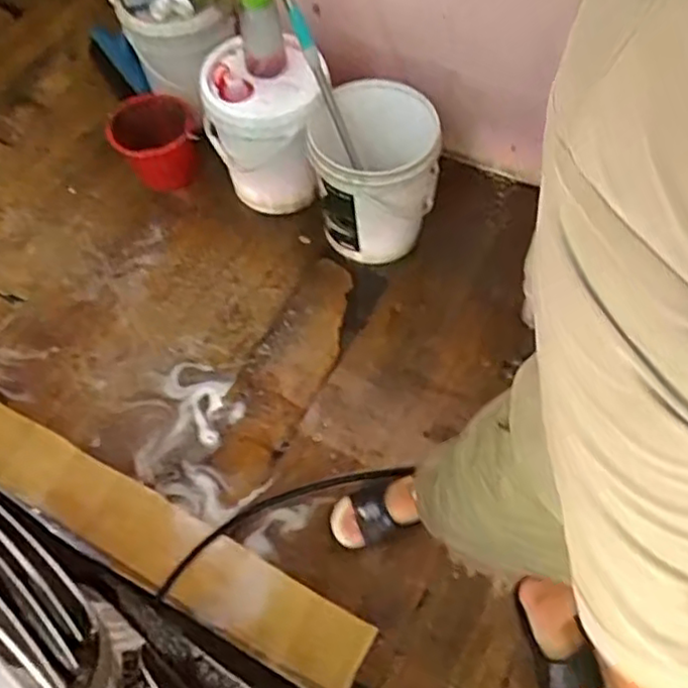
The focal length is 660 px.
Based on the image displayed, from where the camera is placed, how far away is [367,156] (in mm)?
1481

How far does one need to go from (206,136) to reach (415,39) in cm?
54.0

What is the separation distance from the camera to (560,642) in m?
1.20

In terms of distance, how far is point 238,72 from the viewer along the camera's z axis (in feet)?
4.61

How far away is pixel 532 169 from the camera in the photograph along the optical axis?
153.0cm

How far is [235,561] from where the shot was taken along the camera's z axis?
4.474 feet

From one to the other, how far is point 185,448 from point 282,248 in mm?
537

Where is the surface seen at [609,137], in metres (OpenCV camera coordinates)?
(0.075, -0.058, 0.188)

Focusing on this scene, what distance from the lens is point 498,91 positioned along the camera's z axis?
4.887 ft

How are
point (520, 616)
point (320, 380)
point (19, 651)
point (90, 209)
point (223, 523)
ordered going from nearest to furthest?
point (19, 651) < point (520, 616) < point (223, 523) < point (320, 380) < point (90, 209)

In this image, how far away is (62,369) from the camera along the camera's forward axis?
1.58 metres

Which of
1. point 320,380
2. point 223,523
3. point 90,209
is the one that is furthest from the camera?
point 90,209

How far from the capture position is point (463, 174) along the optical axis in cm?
163.3

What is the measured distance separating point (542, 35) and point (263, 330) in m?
0.90

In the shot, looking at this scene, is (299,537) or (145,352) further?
(145,352)

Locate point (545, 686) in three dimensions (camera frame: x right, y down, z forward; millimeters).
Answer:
(363, 618, 1198)

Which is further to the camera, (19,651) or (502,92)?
(502,92)

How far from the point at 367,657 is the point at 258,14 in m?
1.23

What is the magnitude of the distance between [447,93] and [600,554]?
4.530 ft

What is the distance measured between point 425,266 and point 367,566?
0.70 m

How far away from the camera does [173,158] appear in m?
1.58

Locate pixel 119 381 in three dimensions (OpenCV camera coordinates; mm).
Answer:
(-528, 89, 1562)

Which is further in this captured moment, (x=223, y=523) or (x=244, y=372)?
(x=244, y=372)
